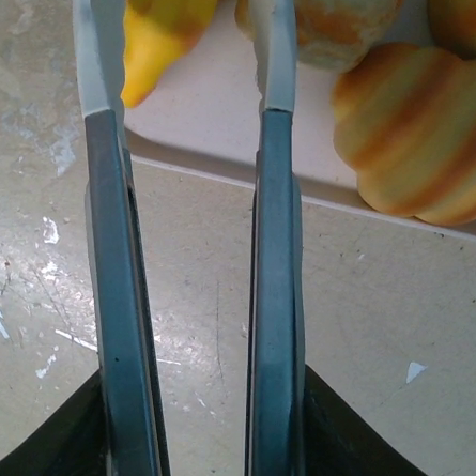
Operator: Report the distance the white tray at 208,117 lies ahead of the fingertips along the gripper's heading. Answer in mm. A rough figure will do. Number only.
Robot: 138
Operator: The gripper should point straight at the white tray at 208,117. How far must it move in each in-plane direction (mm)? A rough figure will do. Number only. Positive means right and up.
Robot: [2, 33]
